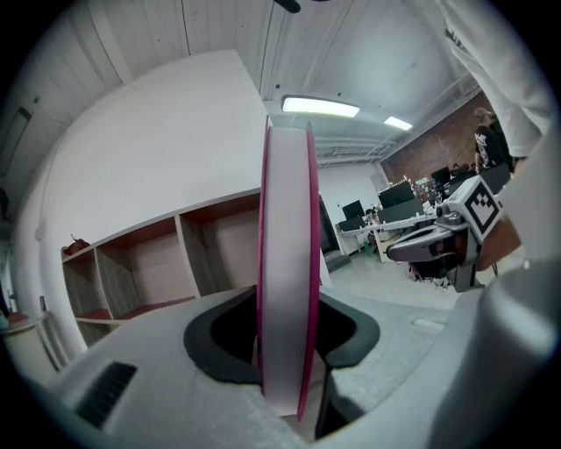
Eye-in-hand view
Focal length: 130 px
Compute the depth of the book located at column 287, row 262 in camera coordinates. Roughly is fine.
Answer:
81 millimeters
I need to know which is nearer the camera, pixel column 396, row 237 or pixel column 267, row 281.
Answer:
pixel column 267, row 281
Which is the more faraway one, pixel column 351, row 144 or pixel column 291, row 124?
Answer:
pixel column 351, row 144
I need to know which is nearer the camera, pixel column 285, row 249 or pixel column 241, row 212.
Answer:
pixel column 285, row 249
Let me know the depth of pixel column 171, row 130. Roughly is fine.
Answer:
382 millimeters
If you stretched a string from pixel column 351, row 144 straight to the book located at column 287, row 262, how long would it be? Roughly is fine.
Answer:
3758 millimeters
